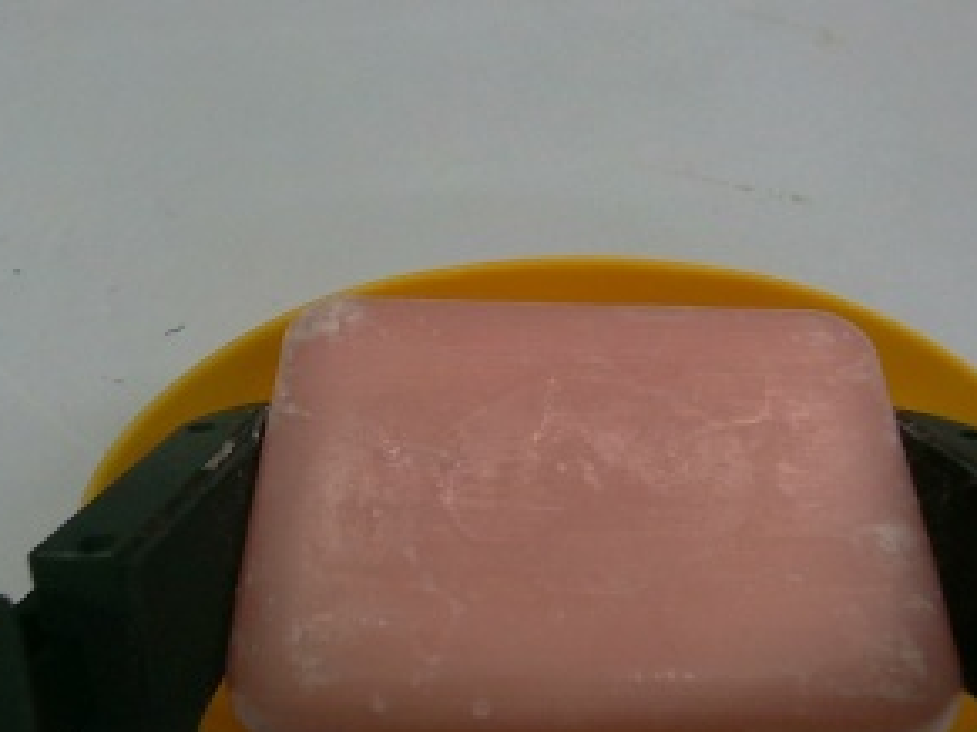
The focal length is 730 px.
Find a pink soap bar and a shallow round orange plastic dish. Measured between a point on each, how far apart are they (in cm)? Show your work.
Pink soap bar: at (592, 552), depth ≈ 7.4 cm
Shallow round orange plastic dish: at (968, 397), depth ≈ 9.2 cm
Gap in the image plane ≈ 5.3 cm
Depth gap = 9.2 - 7.4 = 1.8 cm
Straight-line distance = sqrt(gap in the image plane^2 + depth gap^2) = sqrt(5.3^2 + 1.8^2) = 5.6 cm
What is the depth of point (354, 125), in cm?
19.9
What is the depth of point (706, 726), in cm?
6.8
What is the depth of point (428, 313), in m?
0.086
